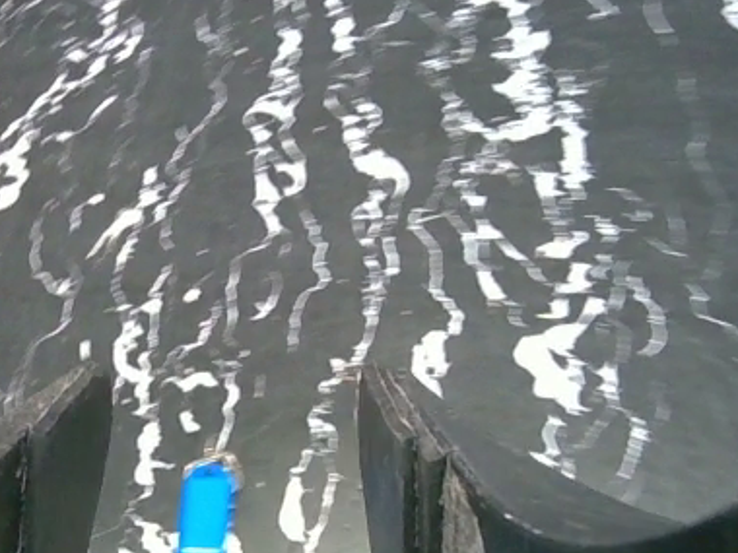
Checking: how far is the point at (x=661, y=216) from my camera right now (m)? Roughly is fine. 0.39m
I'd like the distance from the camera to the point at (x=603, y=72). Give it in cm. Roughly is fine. 44cm
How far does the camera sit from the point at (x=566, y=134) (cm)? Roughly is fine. 42cm
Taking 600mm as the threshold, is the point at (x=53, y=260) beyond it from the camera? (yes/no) No
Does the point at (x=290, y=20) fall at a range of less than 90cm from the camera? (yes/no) Yes
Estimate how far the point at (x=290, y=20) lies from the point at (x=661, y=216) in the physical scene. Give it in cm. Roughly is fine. 25cm
